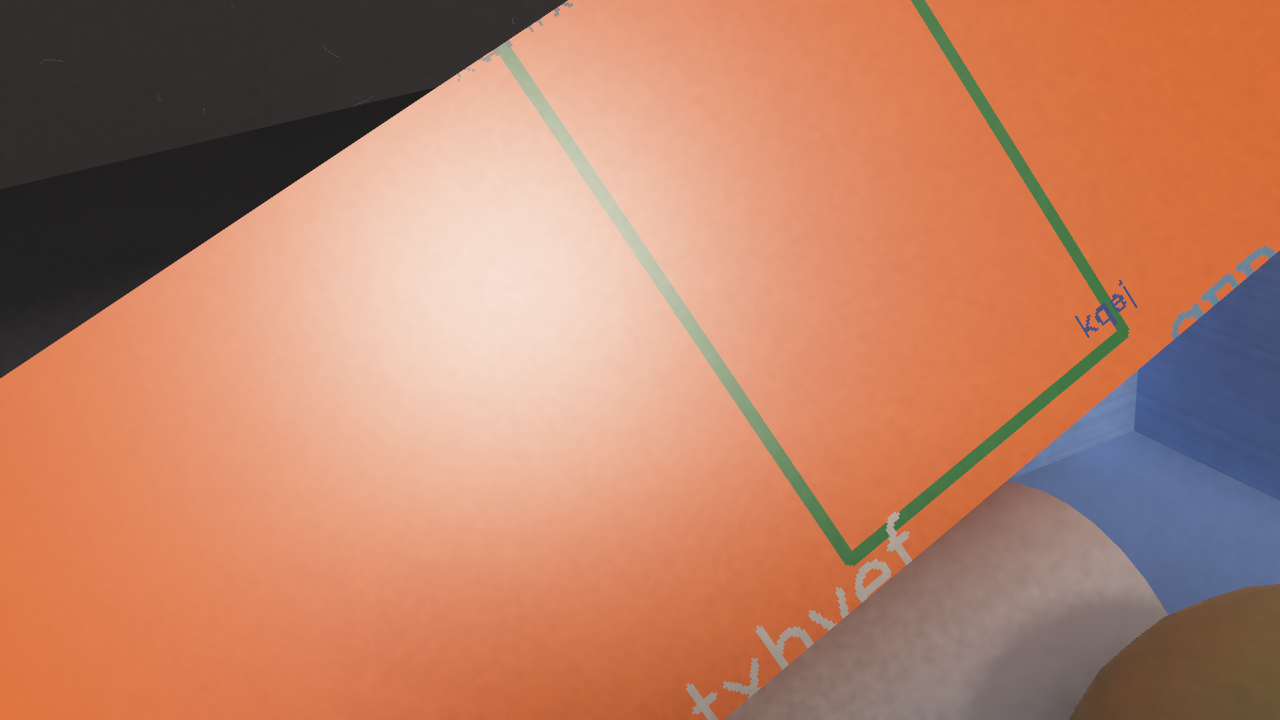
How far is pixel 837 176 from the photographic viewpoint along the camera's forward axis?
192 millimetres

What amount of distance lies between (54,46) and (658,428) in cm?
57.8

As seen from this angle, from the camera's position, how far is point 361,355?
174mm

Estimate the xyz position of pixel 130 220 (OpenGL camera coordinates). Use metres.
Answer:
(-0.208, 0.057, -0.629)

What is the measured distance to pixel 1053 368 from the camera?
0.200 metres

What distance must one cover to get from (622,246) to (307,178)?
0.123ft

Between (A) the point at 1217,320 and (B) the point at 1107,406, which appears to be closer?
(A) the point at 1217,320

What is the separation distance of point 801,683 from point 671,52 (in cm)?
8.9

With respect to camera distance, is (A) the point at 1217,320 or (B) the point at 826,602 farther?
(A) the point at 1217,320

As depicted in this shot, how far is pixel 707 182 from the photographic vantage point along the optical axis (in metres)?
0.186

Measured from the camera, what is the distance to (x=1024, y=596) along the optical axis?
0.225 m

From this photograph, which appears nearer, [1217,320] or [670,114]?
[670,114]

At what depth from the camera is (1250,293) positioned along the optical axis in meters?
0.352

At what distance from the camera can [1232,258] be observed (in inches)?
8.23

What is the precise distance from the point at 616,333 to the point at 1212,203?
86 mm

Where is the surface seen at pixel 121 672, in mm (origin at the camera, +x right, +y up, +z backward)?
(-56, -34, -165)

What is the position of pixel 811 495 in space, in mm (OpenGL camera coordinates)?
(21, -17, -190)

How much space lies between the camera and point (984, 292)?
0.198 meters

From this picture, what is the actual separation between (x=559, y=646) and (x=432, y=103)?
0.065 m

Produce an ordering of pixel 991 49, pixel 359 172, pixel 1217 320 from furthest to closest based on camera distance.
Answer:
pixel 1217 320 > pixel 991 49 > pixel 359 172

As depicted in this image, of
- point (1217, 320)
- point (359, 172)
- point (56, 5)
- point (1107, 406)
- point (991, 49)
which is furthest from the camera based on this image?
point (56, 5)

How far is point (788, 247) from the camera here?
0.622ft

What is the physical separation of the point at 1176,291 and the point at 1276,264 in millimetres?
155
